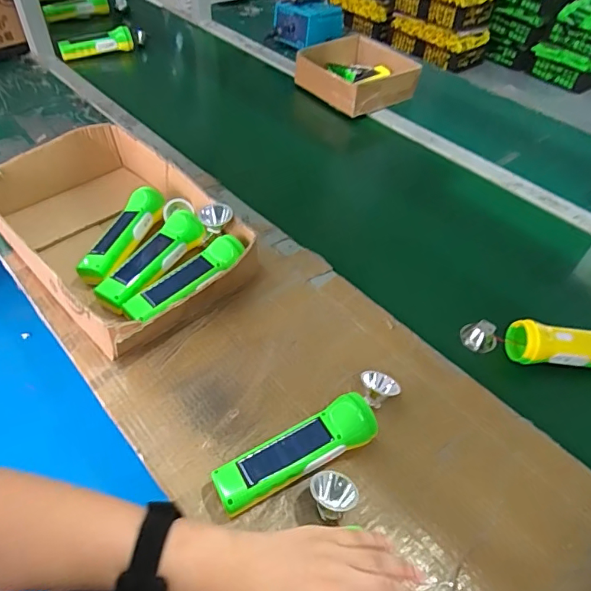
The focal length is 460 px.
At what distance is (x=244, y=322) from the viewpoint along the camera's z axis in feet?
1.921

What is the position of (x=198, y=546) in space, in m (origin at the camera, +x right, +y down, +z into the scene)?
(-0.067, 0.175, 0.324)

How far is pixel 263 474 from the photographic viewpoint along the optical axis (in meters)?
0.430

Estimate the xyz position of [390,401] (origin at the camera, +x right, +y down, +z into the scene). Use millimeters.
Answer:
(107, 119, 522)

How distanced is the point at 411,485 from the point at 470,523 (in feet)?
0.203

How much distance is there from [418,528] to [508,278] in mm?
607

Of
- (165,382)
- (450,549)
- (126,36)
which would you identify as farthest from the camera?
(126,36)

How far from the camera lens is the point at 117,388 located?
513 mm

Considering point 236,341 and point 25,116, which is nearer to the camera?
point 236,341

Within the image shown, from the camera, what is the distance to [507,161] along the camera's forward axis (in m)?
0.889

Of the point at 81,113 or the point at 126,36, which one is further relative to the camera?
the point at 126,36

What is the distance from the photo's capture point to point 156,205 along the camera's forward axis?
0.655 metres

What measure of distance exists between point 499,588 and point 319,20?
1.182 meters

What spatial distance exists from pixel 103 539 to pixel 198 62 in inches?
53.01

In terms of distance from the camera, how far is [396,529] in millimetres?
433

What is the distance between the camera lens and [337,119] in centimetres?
99.6

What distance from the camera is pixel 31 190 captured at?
27.19 inches

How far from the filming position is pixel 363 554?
344 millimetres

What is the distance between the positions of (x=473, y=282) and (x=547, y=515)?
549 mm

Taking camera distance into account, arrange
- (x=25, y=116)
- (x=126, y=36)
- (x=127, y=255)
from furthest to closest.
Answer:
(x=126, y=36) → (x=25, y=116) → (x=127, y=255)

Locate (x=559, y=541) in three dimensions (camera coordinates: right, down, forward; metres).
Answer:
(0.246, 0.229, 0.434)

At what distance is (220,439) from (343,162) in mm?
710

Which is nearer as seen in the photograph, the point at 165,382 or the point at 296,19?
the point at 165,382
